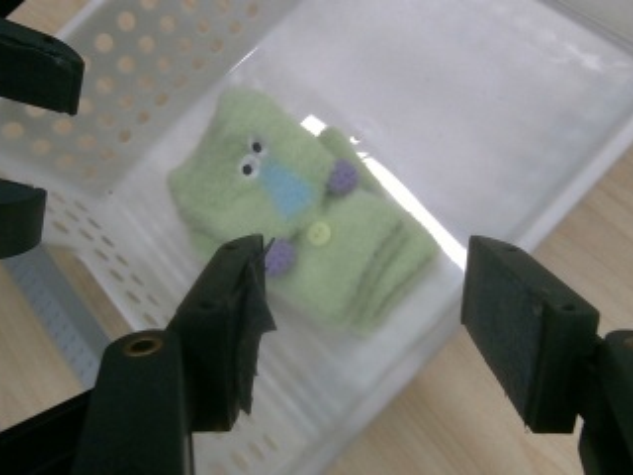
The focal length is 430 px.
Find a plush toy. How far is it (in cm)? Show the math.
Pixel: (270, 181)
Endpoints: (196, 149), (415, 276)
Apparent size = sqrt((415 - 196)^2 + (276 - 149)^2) = 253 px
Real size: about 11.8 cm
Depth = focal length * real size / apparent size = 430 * 11.8 / 253 = 20.1 cm
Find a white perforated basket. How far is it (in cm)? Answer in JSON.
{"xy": [493, 95], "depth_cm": 22.7}
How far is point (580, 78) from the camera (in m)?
0.219
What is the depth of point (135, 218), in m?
0.253
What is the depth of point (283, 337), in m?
0.219
